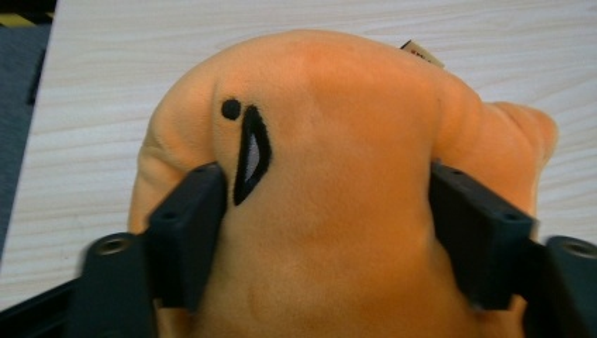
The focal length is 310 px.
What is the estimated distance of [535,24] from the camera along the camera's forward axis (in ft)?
0.725

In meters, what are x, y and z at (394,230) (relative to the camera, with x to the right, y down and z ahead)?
(0.027, 0.017, 0.085)

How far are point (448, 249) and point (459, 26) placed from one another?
19.5 centimetres

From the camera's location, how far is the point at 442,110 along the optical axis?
0.109 metres

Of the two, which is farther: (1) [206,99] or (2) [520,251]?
(1) [206,99]

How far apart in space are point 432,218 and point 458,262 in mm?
15

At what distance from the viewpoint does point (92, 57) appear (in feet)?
0.628

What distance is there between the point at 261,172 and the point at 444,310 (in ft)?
0.206

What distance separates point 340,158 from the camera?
0.289 feet

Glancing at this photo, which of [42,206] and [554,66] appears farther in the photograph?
[554,66]

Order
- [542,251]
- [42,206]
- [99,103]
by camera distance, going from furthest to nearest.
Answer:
1. [99,103]
2. [42,206]
3. [542,251]

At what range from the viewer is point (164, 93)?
18.3 centimetres

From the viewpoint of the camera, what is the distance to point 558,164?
17.6cm

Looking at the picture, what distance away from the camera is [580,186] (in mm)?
171

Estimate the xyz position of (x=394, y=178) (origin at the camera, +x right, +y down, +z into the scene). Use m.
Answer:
(0.028, 0.003, 0.090)

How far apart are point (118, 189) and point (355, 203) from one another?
13.2cm

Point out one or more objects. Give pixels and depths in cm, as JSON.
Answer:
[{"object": "orange plush", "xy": [331, 162], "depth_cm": 8.8}]

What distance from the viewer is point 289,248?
83mm
